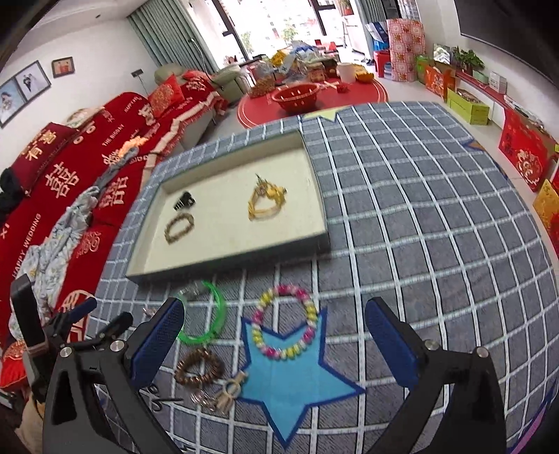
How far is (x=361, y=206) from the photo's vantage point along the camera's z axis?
233 mm

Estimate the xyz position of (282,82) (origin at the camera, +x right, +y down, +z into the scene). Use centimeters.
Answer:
(4.8, -87.2, 97.3)

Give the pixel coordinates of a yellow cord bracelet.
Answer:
(265,200)

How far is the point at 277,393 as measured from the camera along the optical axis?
6.08 inches

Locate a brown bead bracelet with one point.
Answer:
(198,366)

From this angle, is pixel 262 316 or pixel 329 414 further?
pixel 262 316

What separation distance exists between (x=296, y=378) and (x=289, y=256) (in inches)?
4.72

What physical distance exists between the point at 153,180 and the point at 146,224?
0.221 m

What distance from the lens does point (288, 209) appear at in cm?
26.4

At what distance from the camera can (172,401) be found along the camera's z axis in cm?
17.0

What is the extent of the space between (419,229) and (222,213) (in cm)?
25.3

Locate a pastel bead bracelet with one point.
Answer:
(285, 326)

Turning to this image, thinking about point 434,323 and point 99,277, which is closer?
point 434,323

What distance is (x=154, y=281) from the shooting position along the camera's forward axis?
26.9 centimetres

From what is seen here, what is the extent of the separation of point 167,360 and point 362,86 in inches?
41.40

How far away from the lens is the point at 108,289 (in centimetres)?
31.7

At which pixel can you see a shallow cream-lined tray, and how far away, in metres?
[223, 263], 0.224 metres

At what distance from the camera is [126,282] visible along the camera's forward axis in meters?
0.305

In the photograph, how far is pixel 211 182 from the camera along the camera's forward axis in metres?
0.358

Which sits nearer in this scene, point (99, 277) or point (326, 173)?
point (326, 173)

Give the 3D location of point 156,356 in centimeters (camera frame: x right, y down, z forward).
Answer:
(-5.0, 5.0, 7.2)

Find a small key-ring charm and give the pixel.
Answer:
[223, 393]

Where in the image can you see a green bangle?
(206, 314)
